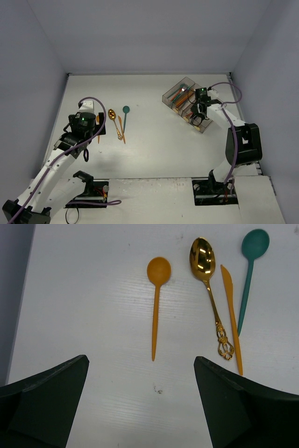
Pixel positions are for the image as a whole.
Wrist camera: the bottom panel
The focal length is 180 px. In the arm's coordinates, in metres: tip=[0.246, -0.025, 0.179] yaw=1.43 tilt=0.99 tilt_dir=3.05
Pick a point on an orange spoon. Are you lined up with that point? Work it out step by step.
Orange spoon: at (155, 303)
Spot straight below the gripper: (152, 359)
Gap right in the image ≈ 0.007 m
Gap up in the image ≈ 0.095 m
Image right, in the arm's axes = (cos(yaw), sin(yaw)) = (cos(1.43), sin(1.43)) = (0.140, 0.990)
Image up, in the arm's axes = (-sin(yaw), cos(yaw)) = (-0.990, 0.140)
Move = gap right · image right + gap up · image up = 0.007 · (0.140, 0.990) + 0.095 · (-0.990, 0.140) = (-0.093, 0.020) m
Goal = tip + move = (0.246, -0.025) + (-0.093, 0.020) = (0.153, -0.005) m
Length of the move = √((-0.093)² + 0.020²) = 0.095 m
Lined up (within 0.02 m)? 0.095 ≥ 0.02, so no
